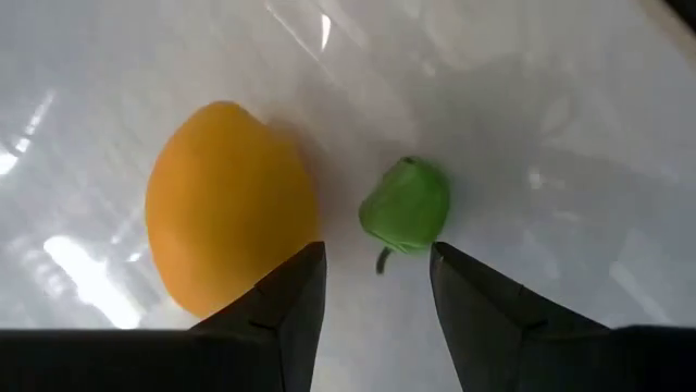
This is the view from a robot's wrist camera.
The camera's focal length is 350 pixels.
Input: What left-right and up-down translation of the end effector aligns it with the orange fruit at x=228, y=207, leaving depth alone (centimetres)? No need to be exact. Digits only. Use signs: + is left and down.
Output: +5, -2
